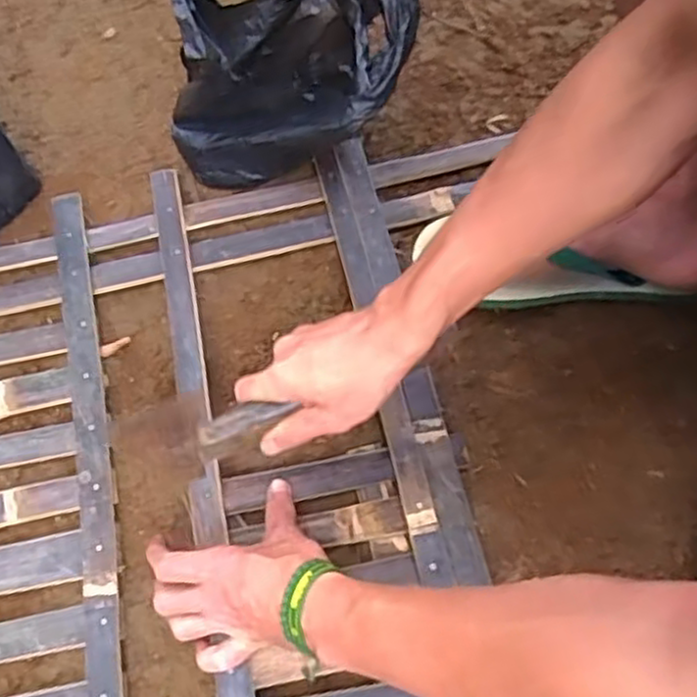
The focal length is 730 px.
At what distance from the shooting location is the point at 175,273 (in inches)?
25.54

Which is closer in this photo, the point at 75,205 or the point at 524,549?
the point at 524,549

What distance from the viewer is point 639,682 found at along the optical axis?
0.316 metres

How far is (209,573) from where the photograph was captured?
1.720 feet

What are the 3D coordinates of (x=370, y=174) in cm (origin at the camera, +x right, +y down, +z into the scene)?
(1.9, -17.3, 70.7)

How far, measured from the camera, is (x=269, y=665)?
1.813 ft

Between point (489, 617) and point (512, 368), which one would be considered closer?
point (489, 617)

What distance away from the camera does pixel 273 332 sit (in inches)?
26.40

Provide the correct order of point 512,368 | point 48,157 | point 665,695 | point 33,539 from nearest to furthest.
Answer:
point 665,695 < point 33,539 < point 512,368 < point 48,157

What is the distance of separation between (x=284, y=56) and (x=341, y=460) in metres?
0.383

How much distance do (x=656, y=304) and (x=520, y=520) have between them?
0.763ft

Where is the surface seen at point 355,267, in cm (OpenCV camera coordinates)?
(0.4, -7.6, 66.0)

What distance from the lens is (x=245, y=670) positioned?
542mm

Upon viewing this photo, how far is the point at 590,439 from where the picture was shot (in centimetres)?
63.6

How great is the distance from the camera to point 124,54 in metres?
0.775

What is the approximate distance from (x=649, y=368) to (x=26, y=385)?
545 millimetres

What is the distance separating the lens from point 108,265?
26.37 inches

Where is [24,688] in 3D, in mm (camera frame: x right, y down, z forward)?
(-247, 255, 548)

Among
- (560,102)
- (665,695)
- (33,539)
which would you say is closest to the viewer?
(665,695)

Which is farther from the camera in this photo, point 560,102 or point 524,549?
point 524,549

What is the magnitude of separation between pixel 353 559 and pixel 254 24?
46.7cm

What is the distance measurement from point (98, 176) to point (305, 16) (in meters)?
0.267

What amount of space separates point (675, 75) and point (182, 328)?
1.372 feet
